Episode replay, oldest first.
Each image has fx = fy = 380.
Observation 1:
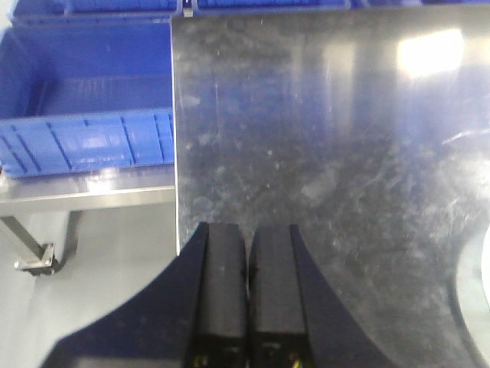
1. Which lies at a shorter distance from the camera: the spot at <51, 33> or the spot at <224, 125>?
The spot at <224, 125>.
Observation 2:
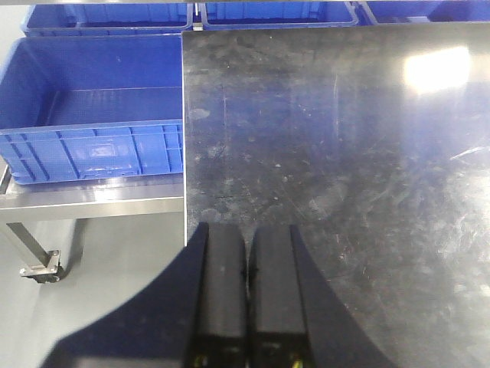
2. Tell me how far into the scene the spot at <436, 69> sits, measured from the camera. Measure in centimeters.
47.8 centimetres.
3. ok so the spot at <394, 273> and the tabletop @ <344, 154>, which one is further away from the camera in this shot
The tabletop @ <344, 154>.
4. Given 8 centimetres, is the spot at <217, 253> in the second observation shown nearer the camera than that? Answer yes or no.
No.
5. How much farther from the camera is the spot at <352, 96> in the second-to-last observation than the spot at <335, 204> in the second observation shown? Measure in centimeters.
8.0 centimetres.
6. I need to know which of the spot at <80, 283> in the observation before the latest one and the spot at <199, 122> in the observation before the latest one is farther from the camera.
The spot at <80, 283> in the observation before the latest one.
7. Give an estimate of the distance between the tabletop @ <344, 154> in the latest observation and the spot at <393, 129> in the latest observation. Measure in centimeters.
7.1 centimetres.
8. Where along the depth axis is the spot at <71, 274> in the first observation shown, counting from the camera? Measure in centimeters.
114.9 centimetres.
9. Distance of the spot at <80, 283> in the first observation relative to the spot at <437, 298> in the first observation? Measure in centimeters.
107.4 centimetres.
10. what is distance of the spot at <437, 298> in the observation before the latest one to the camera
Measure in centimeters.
28.8 centimetres.
